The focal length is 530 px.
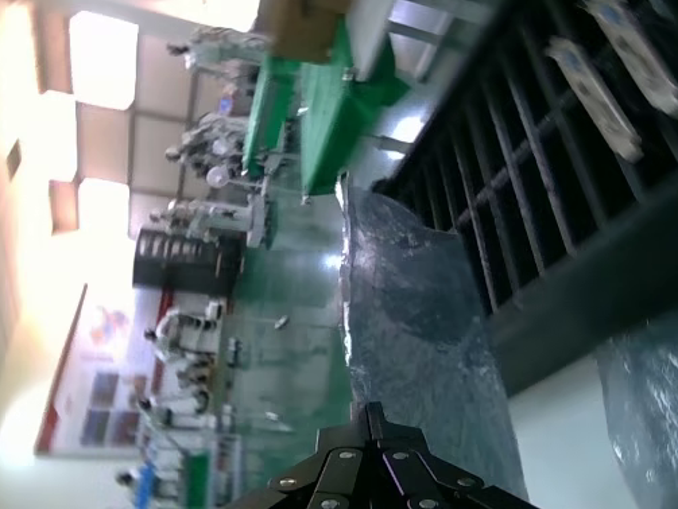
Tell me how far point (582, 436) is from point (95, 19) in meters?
6.772

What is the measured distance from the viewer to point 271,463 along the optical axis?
5206 mm

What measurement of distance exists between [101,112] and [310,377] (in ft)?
16.594

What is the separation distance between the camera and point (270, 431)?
17.665 feet

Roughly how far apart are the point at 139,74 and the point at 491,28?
7097 mm

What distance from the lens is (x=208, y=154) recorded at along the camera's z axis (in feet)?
20.227

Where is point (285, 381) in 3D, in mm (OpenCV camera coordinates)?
(-514, 1214, 5139)

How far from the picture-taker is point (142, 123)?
24.083ft

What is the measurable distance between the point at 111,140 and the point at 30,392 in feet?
12.015

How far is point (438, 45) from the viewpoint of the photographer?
2685mm

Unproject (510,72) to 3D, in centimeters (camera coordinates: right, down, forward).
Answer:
(18.5, -19.7, 55.7)

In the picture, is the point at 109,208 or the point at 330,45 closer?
the point at 330,45

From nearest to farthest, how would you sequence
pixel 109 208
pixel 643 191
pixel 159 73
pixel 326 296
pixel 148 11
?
pixel 643 191, pixel 326 296, pixel 148 11, pixel 159 73, pixel 109 208

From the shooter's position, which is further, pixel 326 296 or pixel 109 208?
pixel 109 208

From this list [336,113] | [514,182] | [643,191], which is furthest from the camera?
[336,113]

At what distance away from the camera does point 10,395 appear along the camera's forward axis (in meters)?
7.252

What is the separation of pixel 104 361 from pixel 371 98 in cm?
743.5

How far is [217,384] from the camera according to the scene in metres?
4.699

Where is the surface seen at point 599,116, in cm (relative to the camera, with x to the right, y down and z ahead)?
(20.4, -10.8, 40.4)

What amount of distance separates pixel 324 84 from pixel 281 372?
378.7 cm

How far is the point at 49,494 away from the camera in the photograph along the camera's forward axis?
6.810 meters

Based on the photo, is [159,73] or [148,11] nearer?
[148,11]

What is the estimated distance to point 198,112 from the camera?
7274 mm
